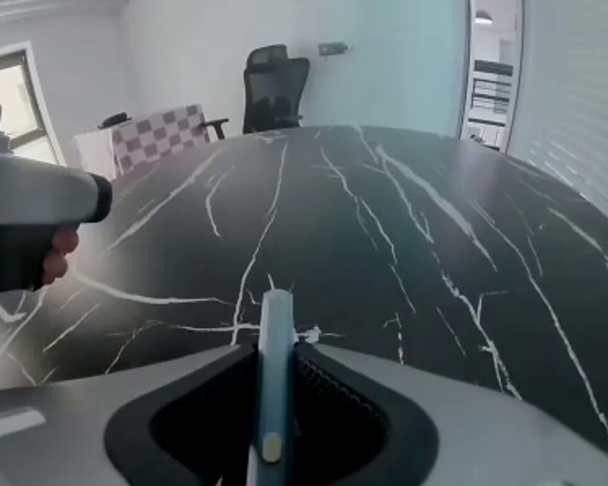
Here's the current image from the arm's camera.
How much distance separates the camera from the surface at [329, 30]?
I'd say 1.257 m.
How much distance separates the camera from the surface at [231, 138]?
I'd say 0.563 m.
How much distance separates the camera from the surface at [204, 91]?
I'd say 1.846 m.
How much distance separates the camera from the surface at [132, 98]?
I'd say 2.148 m.
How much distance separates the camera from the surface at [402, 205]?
I'd say 0.237 m.
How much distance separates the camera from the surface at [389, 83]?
I'd say 1.349 m.
